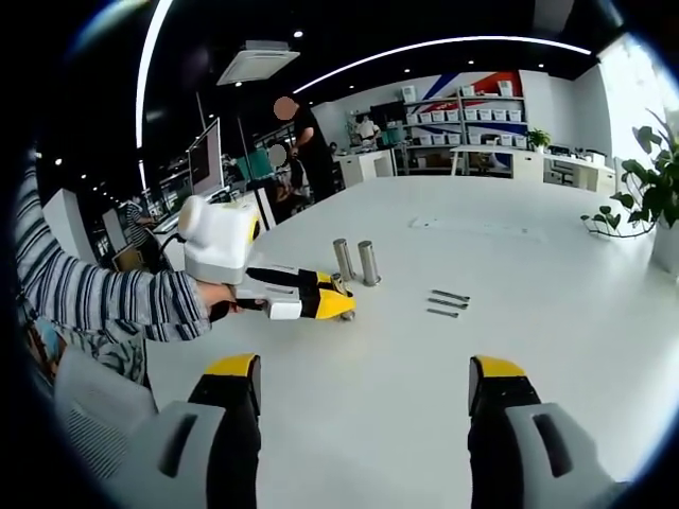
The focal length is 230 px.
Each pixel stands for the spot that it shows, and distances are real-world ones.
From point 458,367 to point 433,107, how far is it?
5.89 meters

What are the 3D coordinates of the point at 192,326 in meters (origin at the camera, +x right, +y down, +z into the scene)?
(-0.154, 0.063, 0.167)

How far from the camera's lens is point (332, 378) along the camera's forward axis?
0.669 ft

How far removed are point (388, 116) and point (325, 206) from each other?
12.137ft

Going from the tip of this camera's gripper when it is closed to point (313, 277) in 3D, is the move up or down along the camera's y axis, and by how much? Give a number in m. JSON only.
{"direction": "up", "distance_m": 0.042}

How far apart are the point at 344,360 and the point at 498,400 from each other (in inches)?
6.60

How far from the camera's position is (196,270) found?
0.533 feet

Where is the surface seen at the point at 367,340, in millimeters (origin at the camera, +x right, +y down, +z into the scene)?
(16, 91, 240)

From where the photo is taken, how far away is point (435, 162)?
15.928 ft

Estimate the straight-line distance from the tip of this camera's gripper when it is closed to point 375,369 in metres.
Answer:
0.09

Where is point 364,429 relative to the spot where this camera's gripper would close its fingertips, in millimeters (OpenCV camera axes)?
(5, 81, 24)

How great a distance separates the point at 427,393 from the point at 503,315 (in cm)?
13.4

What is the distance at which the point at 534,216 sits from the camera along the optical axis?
42.0 cm

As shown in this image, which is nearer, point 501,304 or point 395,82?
point 501,304

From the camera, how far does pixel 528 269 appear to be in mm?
271

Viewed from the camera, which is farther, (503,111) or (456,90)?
(456,90)

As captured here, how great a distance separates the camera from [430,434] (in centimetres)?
13.2

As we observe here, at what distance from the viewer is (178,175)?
3.45 metres

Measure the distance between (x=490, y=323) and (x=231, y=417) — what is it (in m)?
0.26

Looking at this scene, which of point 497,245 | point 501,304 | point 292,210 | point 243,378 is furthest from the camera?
point 292,210

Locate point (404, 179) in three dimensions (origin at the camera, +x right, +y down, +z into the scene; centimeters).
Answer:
(23.7, -37.3, 97.8)

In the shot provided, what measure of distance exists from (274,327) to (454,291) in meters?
0.25

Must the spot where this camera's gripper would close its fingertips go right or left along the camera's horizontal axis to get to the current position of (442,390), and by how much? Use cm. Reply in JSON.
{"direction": "right", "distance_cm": 7.6}

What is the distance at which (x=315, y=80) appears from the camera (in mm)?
3560

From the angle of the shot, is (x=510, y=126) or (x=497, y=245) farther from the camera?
(x=510, y=126)

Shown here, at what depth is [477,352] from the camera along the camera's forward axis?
189 millimetres

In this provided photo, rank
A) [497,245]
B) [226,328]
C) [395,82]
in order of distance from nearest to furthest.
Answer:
[226,328] → [497,245] → [395,82]
